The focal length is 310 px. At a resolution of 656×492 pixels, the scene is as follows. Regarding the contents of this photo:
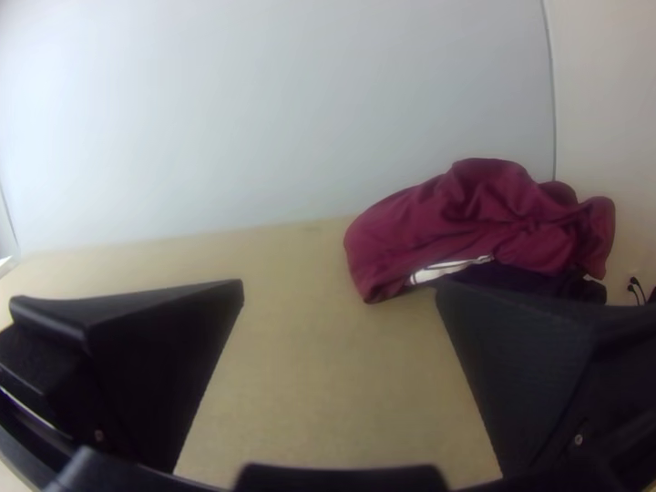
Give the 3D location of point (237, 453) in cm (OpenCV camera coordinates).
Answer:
(-6.8, 15.5, 18.8)

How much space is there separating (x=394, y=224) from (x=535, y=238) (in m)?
0.152

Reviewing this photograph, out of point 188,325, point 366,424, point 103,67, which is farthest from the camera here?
point 103,67

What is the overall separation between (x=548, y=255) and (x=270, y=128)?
543mm

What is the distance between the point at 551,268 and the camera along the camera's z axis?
0.240m

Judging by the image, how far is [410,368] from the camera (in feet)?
0.801

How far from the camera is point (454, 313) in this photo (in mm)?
97

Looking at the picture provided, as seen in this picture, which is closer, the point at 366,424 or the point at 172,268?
the point at 366,424

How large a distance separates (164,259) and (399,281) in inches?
16.22

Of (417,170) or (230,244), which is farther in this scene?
(417,170)

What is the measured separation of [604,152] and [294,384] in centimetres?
76.4

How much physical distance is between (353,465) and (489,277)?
0.205 m

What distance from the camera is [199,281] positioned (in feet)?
1.404

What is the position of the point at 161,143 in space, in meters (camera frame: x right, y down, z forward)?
(-0.378, -0.219, 0.606)

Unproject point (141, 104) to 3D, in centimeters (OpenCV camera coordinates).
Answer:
(-42.9, -30.5, 56.4)

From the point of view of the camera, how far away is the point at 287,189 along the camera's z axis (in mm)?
658

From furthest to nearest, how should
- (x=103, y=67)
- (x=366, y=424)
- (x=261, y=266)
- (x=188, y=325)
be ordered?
1. (x=103, y=67)
2. (x=261, y=266)
3. (x=366, y=424)
4. (x=188, y=325)

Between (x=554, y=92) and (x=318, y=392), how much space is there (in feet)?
2.620

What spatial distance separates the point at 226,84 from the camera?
1.812 ft

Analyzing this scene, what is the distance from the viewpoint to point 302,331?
0.310 m

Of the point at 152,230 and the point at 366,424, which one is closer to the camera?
the point at 366,424

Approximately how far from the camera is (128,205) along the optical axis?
672 mm

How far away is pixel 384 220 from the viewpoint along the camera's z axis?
35.1 centimetres
